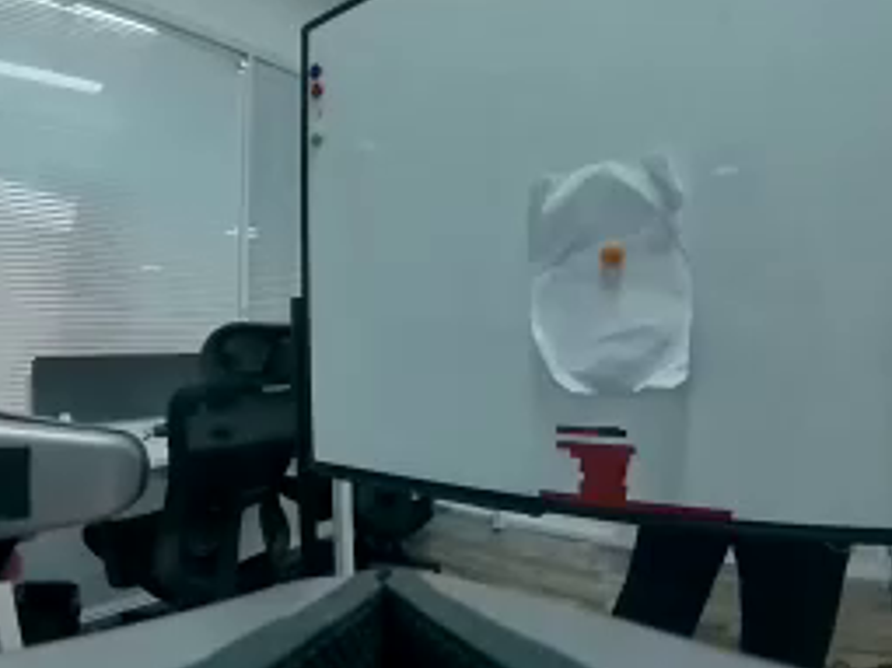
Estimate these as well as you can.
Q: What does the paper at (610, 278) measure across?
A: 202 mm
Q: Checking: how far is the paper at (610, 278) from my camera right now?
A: 640 mm
